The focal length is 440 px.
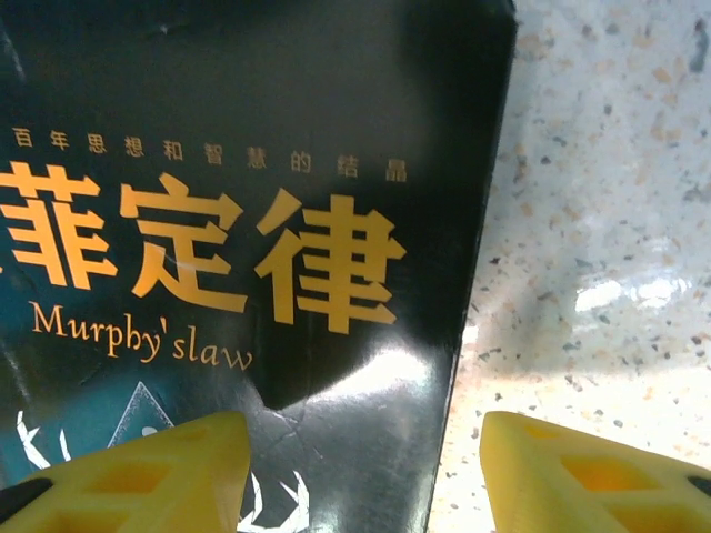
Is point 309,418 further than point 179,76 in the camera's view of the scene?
Yes

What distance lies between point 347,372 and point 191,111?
5.9cm

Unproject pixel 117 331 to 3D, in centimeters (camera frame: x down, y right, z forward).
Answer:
(1.4, -5.6, 10.1)

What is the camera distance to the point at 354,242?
0.08 metres

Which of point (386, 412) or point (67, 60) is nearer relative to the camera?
point (67, 60)

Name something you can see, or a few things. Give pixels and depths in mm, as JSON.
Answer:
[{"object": "cover", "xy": [223, 222], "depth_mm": 84}]

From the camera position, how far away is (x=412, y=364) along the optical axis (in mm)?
90

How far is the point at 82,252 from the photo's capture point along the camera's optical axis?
9.3 centimetres

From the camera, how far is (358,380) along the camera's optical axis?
3.70 inches

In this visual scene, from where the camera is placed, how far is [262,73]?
7.2cm

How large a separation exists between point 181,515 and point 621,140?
0.315 ft

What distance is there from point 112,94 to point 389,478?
0.10 meters

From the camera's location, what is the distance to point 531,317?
96mm

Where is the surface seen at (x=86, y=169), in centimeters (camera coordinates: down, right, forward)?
(-2.0, -5.3, 8.5)

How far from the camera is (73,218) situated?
0.295 feet

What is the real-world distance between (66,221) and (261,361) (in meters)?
0.05

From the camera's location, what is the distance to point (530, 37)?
0.07 metres
